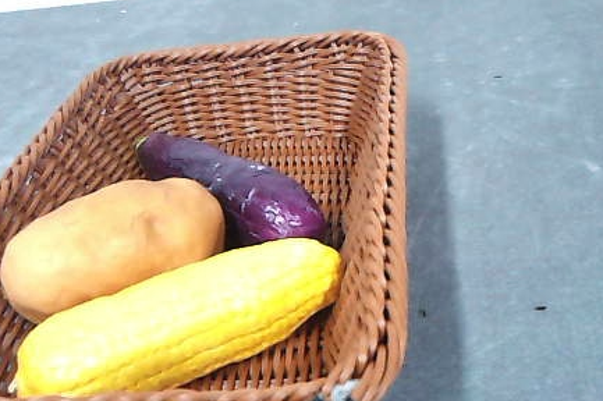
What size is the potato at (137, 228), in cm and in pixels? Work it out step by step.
True size ≈ 9.0 cm
Edge pixels: (1, 281), (216, 199)
Size in pixels = √((216 - 1)² + (281 - 199)²) = 230 px
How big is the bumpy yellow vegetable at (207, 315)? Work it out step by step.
True size ≈ 12.9 cm
Edge pixels: (16, 386), (340, 266)
Size in pixels = √((340 - 16)² + (386 - 266)²) = 346 px
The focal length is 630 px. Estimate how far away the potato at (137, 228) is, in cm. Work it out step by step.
Distance = focal length × true size / size in pixels = 630 × 9.0 / 230 = 24.7 cm
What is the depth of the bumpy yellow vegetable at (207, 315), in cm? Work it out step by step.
Distance = focal length × true size / size in pixels = 630 × 12.9 / 346 = 23.5 cm
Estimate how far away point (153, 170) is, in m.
0.345
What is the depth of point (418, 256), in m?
0.319
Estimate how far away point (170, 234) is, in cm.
25.4
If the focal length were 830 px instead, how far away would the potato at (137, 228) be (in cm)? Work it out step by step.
Distance = focal length × true size / size in pixels = 830 × 9.0 / 230 = 32.5 cm
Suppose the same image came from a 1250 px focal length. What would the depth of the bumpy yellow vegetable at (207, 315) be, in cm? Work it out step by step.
Distance = focal length × true size / size in pixels = 1250 × 12.9 / 346 = 46.6 cm
